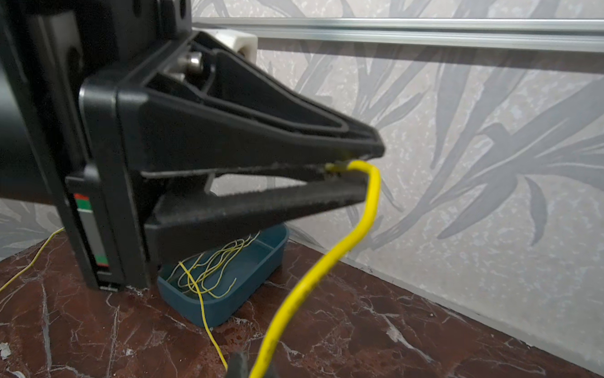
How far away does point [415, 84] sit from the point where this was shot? 50 cm
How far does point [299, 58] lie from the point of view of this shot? 56 cm
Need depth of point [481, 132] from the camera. 49 cm
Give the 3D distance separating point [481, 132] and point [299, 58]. 30 cm
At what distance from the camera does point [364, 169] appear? 12 cm
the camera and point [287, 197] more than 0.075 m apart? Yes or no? Yes
